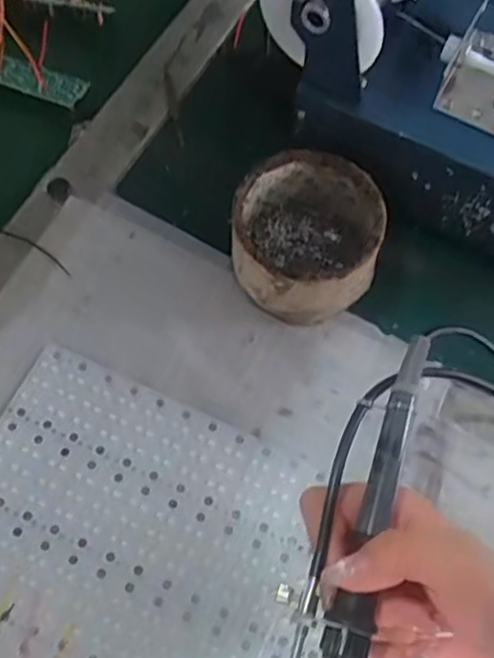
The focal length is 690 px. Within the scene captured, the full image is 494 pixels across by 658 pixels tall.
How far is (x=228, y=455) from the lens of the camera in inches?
14.55

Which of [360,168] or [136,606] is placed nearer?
[136,606]

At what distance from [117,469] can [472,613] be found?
0.190 m

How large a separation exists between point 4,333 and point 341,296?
19.0 cm

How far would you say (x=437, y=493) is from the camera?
363 mm

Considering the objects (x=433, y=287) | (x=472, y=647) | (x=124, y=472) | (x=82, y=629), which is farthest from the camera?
(x=433, y=287)

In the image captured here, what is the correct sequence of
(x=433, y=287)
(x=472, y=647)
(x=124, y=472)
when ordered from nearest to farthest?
(x=472, y=647), (x=124, y=472), (x=433, y=287)

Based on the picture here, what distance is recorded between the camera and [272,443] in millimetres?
372

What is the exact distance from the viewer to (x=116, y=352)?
391mm

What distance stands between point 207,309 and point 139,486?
10.9 cm

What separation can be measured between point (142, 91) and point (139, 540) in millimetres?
290

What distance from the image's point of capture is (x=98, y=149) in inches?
17.80

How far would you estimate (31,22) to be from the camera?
1.589 ft

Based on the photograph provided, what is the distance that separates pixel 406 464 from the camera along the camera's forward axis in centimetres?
36.7

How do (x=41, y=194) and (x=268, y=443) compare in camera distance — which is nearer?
(x=268, y=443)

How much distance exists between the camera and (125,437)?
1.223ft

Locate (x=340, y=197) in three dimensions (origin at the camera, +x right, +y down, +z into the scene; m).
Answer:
(0.056, -0.078, 0.421)

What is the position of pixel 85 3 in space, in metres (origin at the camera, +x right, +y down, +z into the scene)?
(-0.107, -0.215, 0.486)

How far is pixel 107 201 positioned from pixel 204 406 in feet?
0.473

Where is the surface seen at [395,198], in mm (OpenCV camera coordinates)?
(89, -78, 421)

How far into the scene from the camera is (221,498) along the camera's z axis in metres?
0.360

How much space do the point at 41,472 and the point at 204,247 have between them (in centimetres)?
16.1

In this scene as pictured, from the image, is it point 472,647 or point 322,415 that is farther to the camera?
point 322,415
